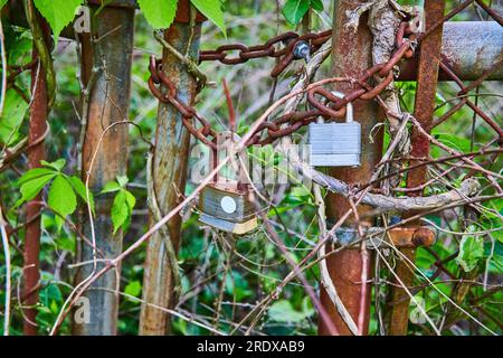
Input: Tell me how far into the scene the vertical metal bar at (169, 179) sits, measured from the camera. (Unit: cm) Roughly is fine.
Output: Roughly 94 centimetres from the viewpoint.
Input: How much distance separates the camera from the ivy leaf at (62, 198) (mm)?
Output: About 931 millimetres from the camera.
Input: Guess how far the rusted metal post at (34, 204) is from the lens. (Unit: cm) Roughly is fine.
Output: It's 101 centimetres away.
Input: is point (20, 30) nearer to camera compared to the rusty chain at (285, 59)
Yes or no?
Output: No
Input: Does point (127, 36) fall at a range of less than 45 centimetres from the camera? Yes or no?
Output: No
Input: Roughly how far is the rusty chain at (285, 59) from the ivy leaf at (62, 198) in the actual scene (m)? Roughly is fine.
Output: Looks like 0.26 metres.
